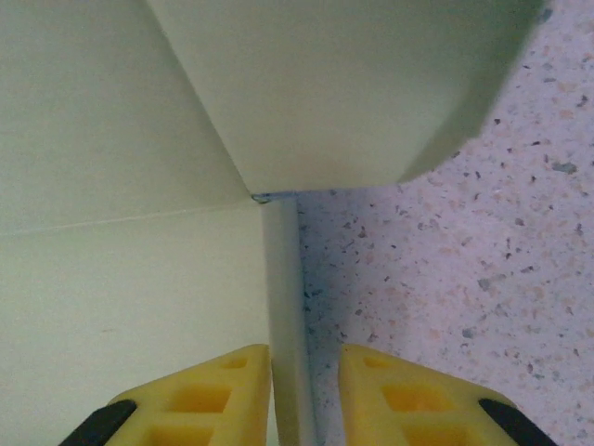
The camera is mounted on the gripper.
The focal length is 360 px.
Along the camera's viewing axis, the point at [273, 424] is 5.0 inches out.
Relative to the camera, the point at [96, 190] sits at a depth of 4.9 inches.
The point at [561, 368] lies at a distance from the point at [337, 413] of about 3.0 inches.
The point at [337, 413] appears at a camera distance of 5.0 inches.
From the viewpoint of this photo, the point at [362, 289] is 4.8 inches away.
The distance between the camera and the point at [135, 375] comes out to 5.2 inches.
